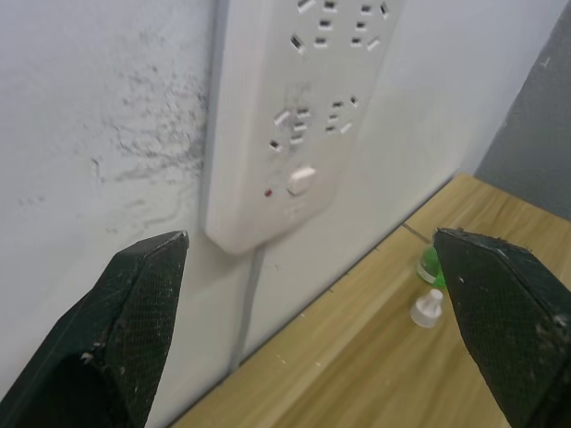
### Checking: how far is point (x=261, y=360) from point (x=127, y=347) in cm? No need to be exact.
28 centimetres.

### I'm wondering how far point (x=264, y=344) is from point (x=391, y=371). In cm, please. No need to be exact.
12 centimetres.

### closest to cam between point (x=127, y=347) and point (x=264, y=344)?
Point (x=127, y=347).

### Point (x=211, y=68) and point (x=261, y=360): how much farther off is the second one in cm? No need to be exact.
19 centimetres.

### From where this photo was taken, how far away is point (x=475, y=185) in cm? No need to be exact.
61 centimetres.

